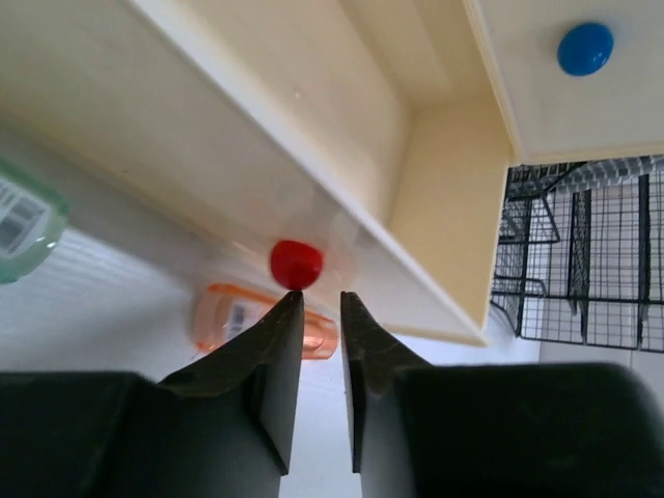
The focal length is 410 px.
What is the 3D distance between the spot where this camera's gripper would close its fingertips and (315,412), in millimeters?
93

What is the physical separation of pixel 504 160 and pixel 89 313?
22.2cm

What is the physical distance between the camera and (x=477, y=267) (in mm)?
224

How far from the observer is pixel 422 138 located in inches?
11.12

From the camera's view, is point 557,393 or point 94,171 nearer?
point 557,393

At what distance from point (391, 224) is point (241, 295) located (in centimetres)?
13.6

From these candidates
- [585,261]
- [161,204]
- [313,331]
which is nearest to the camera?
[161,204]

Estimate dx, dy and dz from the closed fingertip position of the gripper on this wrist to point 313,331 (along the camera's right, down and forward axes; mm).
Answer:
(-5, 22, 51)

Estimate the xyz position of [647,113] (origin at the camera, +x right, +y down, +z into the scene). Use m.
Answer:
(0.145, -0.066, 0.186)

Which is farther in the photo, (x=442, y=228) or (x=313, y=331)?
(x=442, y=228)

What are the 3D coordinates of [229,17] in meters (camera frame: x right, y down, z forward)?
(-0.043, -0.098, 0.166)

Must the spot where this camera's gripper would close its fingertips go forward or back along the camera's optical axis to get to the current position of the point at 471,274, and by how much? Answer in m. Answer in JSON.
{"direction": "forward", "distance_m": 0.075}

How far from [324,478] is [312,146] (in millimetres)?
179

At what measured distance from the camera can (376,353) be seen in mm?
87

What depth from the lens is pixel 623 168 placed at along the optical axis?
1.007 ft

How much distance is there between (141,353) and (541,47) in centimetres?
19.7

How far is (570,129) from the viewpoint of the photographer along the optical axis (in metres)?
0.21

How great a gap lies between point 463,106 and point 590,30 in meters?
0.11

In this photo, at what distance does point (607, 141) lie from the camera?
0.683ft

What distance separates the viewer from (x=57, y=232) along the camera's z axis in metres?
0.11

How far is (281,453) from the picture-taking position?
0.08m

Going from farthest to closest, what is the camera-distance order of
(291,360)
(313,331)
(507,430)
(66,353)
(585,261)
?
(585,261) > (313,331) > (66,353) > (291,360) > (507,430)

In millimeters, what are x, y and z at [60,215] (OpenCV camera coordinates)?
(-76, -11, 112)

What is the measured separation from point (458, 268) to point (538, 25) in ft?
0.40

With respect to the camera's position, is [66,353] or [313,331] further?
[313,331]

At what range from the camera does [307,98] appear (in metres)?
0.21

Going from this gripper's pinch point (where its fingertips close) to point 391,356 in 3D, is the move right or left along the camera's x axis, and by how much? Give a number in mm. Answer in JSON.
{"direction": "right", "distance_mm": 18}
